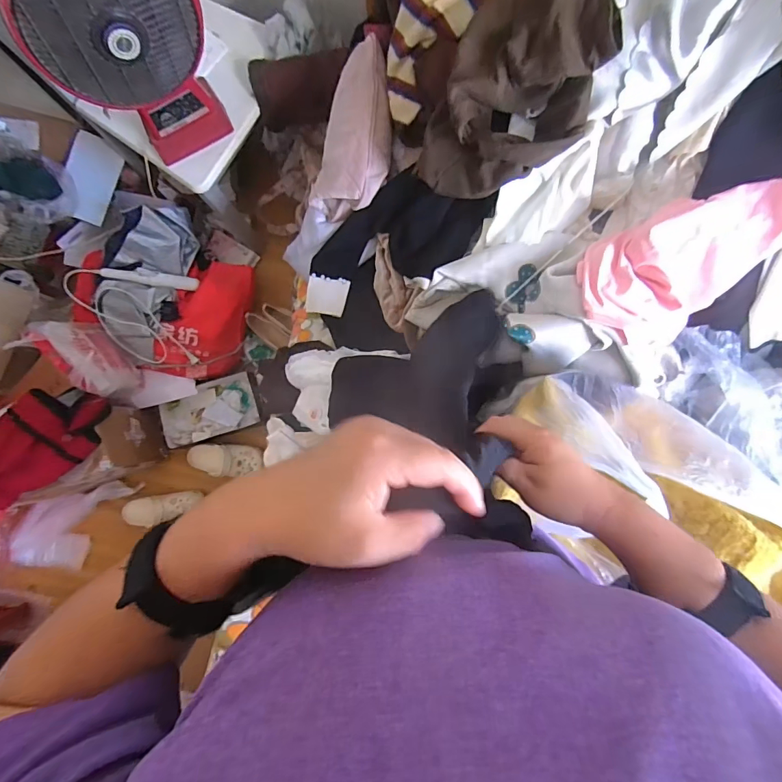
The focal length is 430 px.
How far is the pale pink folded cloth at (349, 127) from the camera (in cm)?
81.3
